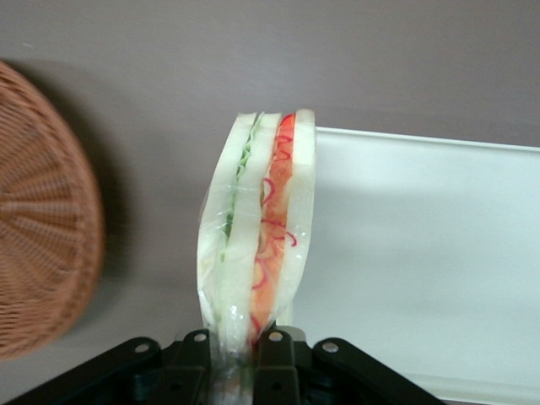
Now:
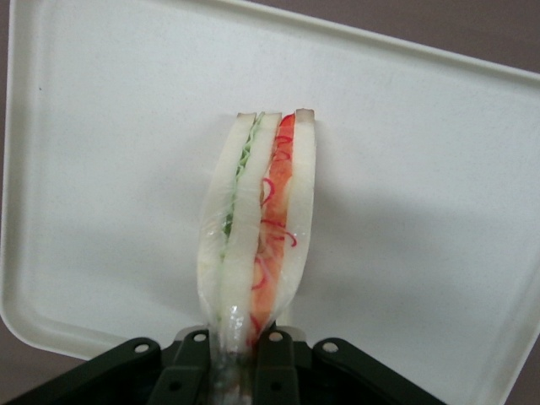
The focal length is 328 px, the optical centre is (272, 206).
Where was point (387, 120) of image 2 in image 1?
[500, 191]
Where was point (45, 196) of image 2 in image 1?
hidden
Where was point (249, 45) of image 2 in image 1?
[402, 156]
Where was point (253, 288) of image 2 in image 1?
moved
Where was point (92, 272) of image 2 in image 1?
[294, 321]
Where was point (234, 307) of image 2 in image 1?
moved
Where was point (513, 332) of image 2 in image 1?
out of view
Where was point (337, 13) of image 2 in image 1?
[461, 128]
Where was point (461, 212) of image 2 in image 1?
out of view
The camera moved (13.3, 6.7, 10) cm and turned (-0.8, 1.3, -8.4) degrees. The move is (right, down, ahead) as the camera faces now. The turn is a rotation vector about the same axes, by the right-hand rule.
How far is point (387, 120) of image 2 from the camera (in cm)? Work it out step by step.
Match in image 1: (500, 191)
Lens distortion: small
Corrected for the turn = (500, 191) rotated by (0.8, -1.3, 8.4) degrees = (489, 219)
Disparity in x = 489 - 387 = 102 px
Pixels from centre = 489 - 272 = 217 px
Depth = (focal length * move right - pixels from centre * move ahead) / disparity = (328 * 13.3 - 217 * 10) / 102 = (4362.4 - 2170) / 102 = 2192.4 / 102 = 21.5 cm
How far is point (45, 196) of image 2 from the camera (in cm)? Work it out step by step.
Match in image 1: hidden, so can't triangulate
Estimated depth ≈ 23.2 cm
